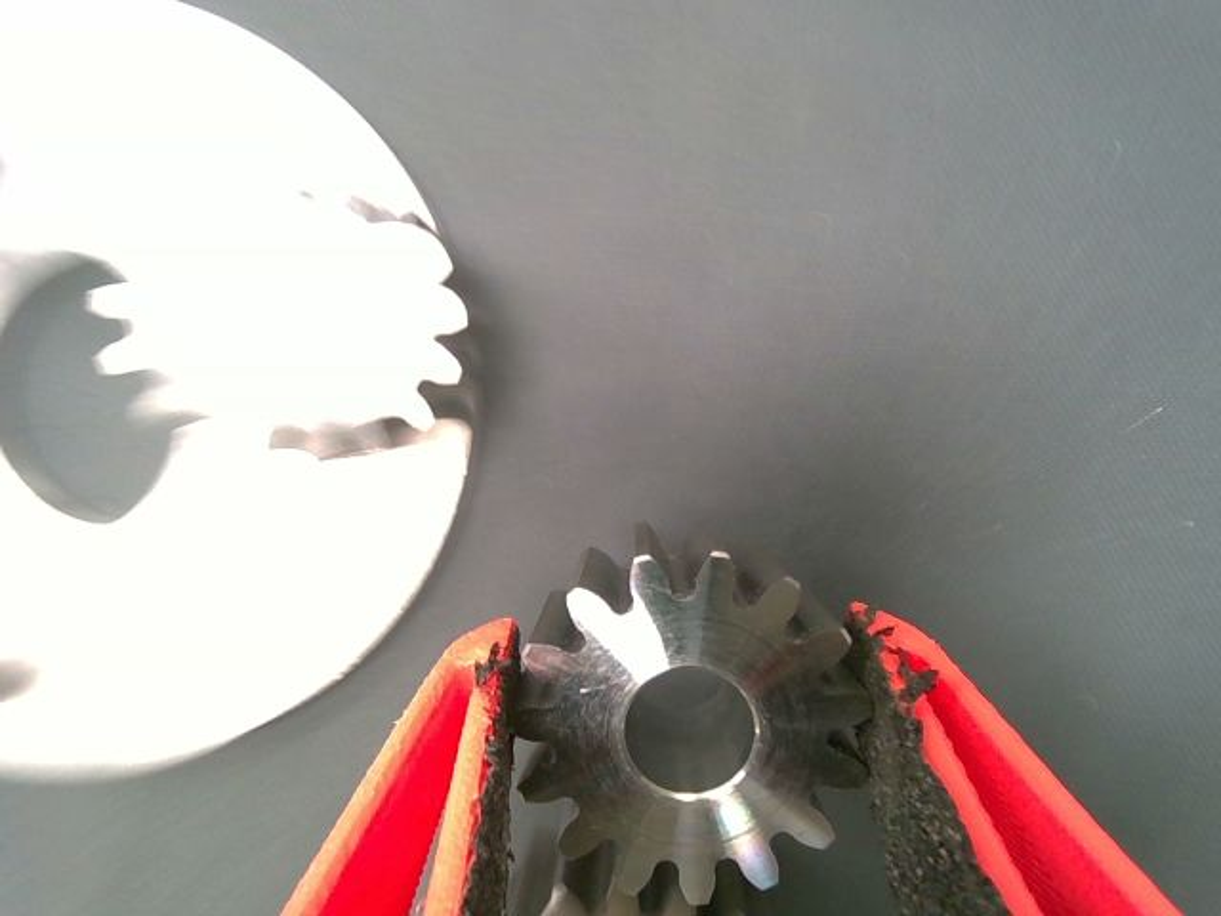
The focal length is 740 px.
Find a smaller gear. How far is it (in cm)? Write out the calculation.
Location: (687, 733)
Endpoints: (523, 663), (830, 786)
Span in pixels = √((830 - 523)² + (786 - 663)²) = 331 px
Real span ≈ 3.8 cm
Distance = focal length × real span / span in pixels = 740 × 3.8 / 331 = 8.5 cm
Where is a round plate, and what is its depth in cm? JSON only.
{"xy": [289, 632], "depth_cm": 13.8}
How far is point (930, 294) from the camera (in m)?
0.14
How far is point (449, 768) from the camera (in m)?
0.08
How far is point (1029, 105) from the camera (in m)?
0.14
